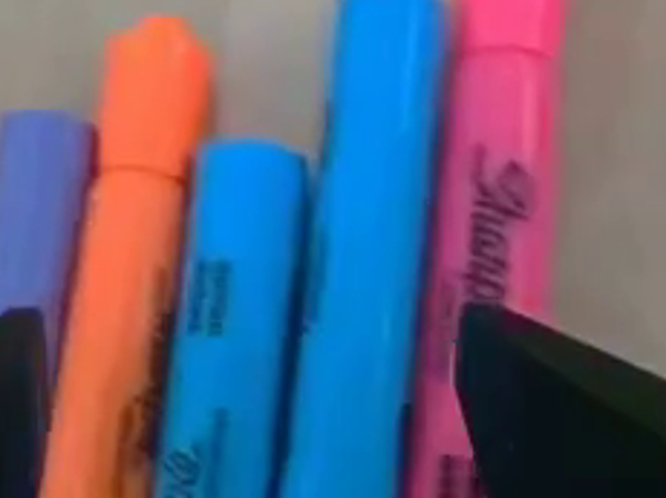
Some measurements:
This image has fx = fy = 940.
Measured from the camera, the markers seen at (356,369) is 14 cm away.
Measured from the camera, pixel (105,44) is 17 cm away.
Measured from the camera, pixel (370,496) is 13 cm away.
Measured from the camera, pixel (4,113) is 15 cm away.
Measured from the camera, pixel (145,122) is 15 cm away.
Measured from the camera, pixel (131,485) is 14 cm away.
